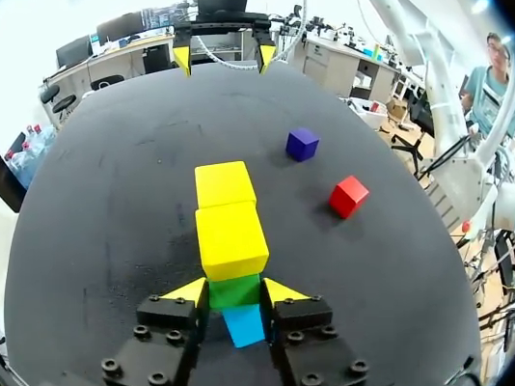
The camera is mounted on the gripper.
Turning the image 90 degrees clockwise, in which half would the red cube located at [350, 194] land, bottom or top?
Bottom
If the two objects were slid sideways until they lined up along the camera's line of sight, which would block the other from view, the purple cube located at [303, 142] or the yellow cube located at [234, 252]?
The yellow cube
Switching sharp focus from the yellow cube located at [234, 252] to the red cube located at [350, 194], should the focus distance move nearer or farther?
Farther
In a copy of this image mirrored top-to-bottom, is the red cube located at [350, 194] to the left or right of the yellow cube located at [234, 252]?
Right
Starting a slow downward pan at the top of the picture, which would a viewer see before the other: the purple cube located at [303, 142] or the yellow cube located at [234, 252]?
The purple cube
